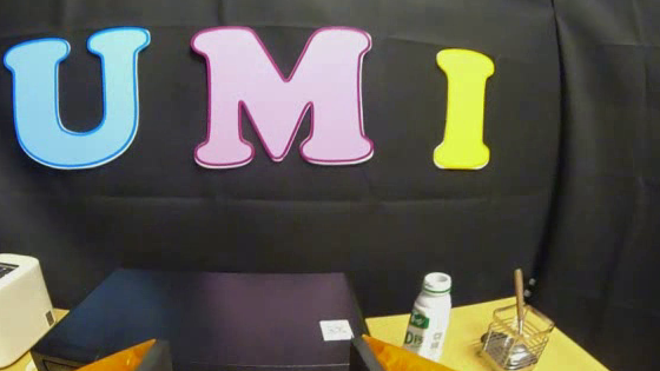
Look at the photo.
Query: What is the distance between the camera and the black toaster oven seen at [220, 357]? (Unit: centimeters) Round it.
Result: The camera is 29 cm from the black toaster oven seen at [220, 357].
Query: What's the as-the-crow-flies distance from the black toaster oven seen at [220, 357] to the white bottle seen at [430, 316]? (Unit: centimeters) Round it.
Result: The distance is about 30 cm.
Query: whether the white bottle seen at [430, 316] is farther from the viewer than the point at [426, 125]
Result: nope
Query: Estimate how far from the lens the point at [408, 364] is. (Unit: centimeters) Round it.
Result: Roughly 12 cm.
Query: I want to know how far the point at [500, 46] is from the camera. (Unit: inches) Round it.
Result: The camera is 34 in from the point at [500, 46].
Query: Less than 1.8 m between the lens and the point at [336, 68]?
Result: yep
